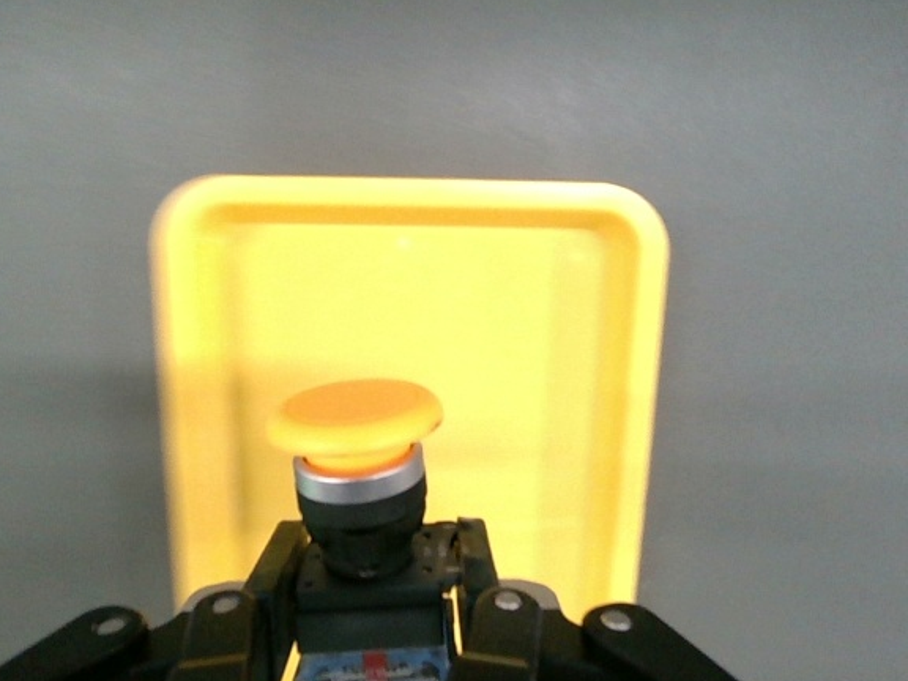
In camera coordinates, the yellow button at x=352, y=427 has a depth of 13 cm.
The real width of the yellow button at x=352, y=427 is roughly 4 cm.
